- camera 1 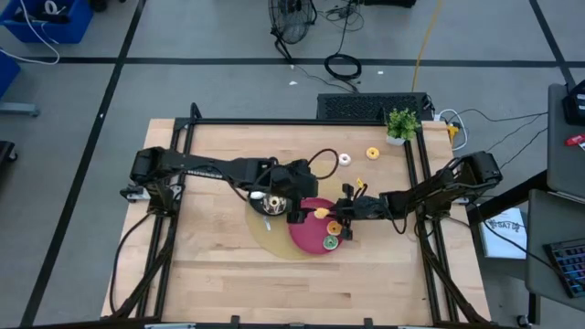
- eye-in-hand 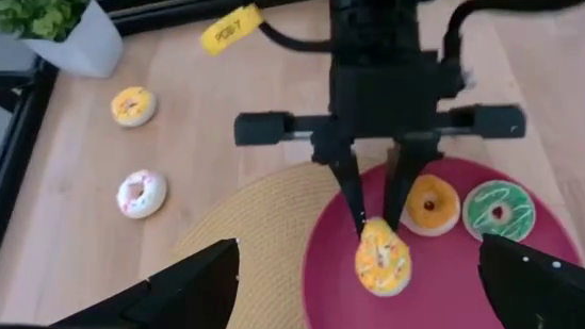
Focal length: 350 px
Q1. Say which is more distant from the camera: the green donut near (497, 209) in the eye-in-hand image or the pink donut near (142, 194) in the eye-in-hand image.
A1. The pink donut

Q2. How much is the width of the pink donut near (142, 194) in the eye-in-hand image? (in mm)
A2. 47 millimeters

